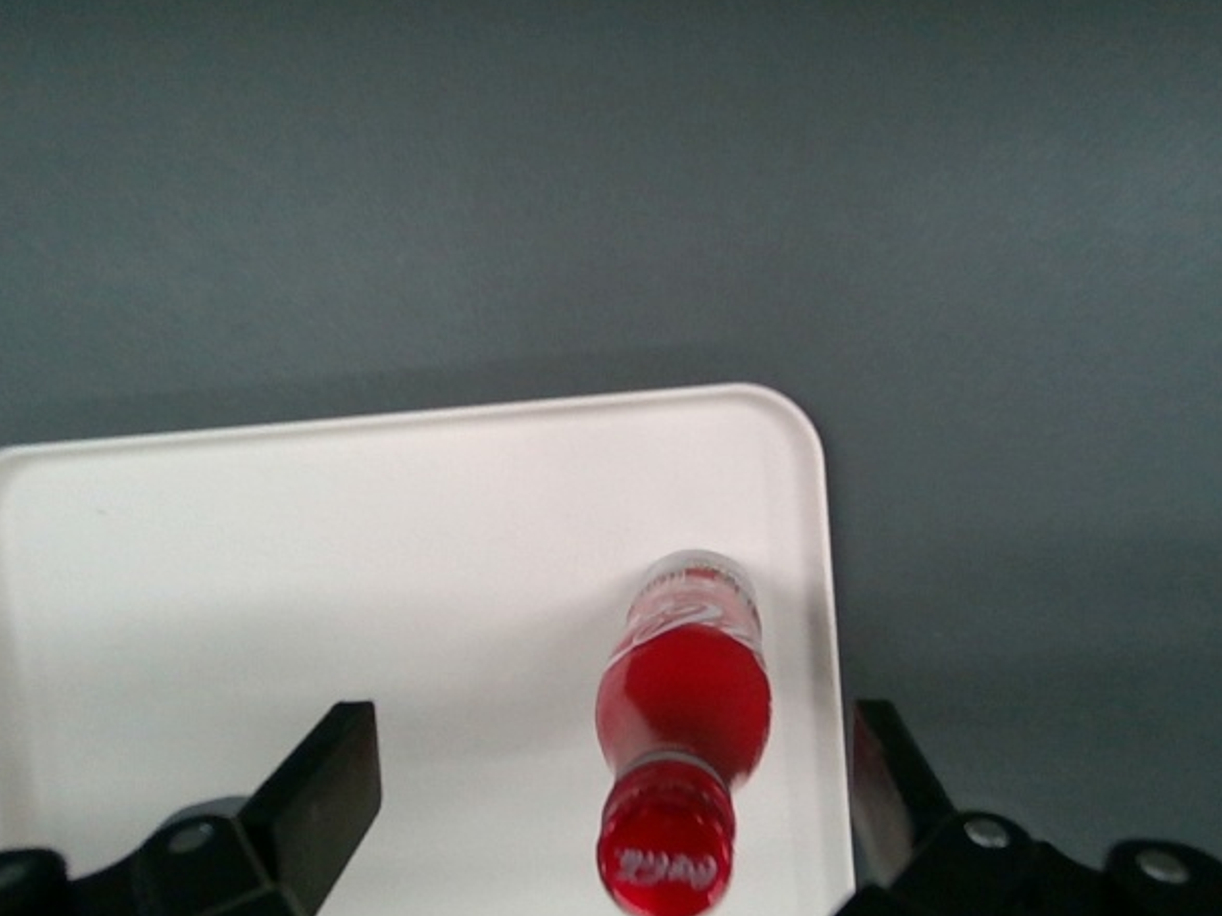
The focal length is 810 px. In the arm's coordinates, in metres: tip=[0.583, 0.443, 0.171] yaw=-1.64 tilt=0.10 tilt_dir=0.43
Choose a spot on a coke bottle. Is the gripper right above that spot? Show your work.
Coke bottle: pixel (683, 740)
Where the gripper would land: (658, 548)
Error right in the picture ≈ 0.014 m
Error up in the picture ≈ -0.022 m
Picture right, in the arm's axes = (cos(yaw), sin(yaw)) = (cos(-1.64), sin(-1.64)) = (-0.069, -0.998)
Picture up, in the arm's axes = (-sin(yaw), cos(yaw)) = (0.998, -0.069)
Move = error right * picture right + error up * picture up = 0.014 * (-0.069, -0.998) + (-0.022) * (0.998, -0.069) = (-0.023, -0.012) m
New position = tip + move = (0.583, 0.443) + (-0.023, -0.012) = (0.560, 0.431) m
Distance to move = sqrt((-0.023)^2 + (-0.012)^2) = 0.026 m
Lined up (within 0.02 m)? 0.026 >= 0.02, so no
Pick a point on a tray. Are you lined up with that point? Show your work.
Tray: pixel (296, 588)
Where the gripper would land: (658, 548)
Error right in the picture ≈ -0.158 m
Error up in the picture ≈ -0.015 m
Picture right, in the arm's axes = (cos(yaw), sin(yaw)) = (cos(-1.64), sin(-1.64)) = (-0.069, -0.998)
Picture up, in the arm's axes = (-sin(yaw), cos(yaw)) = (0.998, -0.069)
Move = error right * picture right + error up * picture up = -0.158 * (-0.069, -0.998) + (-0.015) * (0.998, -0.069) = (-0.004, 0.159) m
New position = tip + move = (0.583, 0.443) + (-0.004, 0.159) = (0.579, 0.602) m
Distance to move = sqrt((-0.004)^2 + 0.159^2) = 0.159 m
Lined up (within 0.02 m)? 0.159 >= 0.02, so no
